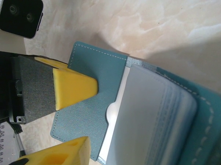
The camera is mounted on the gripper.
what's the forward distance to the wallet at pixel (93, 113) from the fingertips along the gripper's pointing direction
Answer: Estimated 4.4 cm.
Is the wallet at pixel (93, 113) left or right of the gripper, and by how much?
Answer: It comes to 2.3 cm left.
